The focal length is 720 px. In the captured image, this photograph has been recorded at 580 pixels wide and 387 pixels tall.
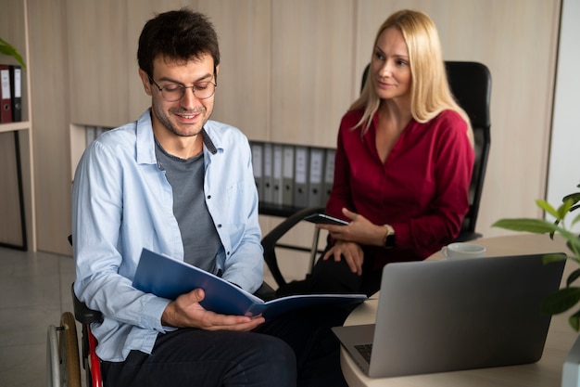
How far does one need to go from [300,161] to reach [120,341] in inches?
82.0

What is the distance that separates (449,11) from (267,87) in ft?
3.16

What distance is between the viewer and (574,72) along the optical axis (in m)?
2.87

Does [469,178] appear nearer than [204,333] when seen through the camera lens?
No

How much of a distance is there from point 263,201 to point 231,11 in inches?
38.2

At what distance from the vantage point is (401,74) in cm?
229

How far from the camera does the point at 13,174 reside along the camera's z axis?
4262 mm

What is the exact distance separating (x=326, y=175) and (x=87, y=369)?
2.03 metres

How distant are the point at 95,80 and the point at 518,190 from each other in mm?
2284

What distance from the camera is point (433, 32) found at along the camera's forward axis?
2299mm

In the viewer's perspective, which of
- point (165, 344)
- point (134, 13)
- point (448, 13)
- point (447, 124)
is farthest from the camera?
point (134, 13)

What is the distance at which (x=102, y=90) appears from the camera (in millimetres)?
3934

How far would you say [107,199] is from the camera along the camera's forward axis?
1.69 m

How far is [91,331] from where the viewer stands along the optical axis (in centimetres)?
168

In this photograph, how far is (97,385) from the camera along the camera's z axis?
150 centimetres

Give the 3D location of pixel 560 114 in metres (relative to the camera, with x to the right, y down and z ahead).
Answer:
(1.09, -0.32, 2.93)

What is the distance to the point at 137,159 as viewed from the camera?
175 centimetres

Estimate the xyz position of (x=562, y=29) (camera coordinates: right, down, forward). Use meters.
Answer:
(1.07, -0.65, 2.85)

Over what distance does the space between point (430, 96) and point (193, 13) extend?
850mm

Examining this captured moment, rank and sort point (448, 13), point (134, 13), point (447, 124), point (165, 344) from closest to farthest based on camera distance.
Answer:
point (165, 344) < point (447, 124) < point (448, 13) < point (134, 13)

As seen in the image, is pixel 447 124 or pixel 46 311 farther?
pixel 46 311

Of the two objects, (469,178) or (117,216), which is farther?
(469,178)

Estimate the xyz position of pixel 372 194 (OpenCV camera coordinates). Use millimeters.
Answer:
(267, 3, 2330)
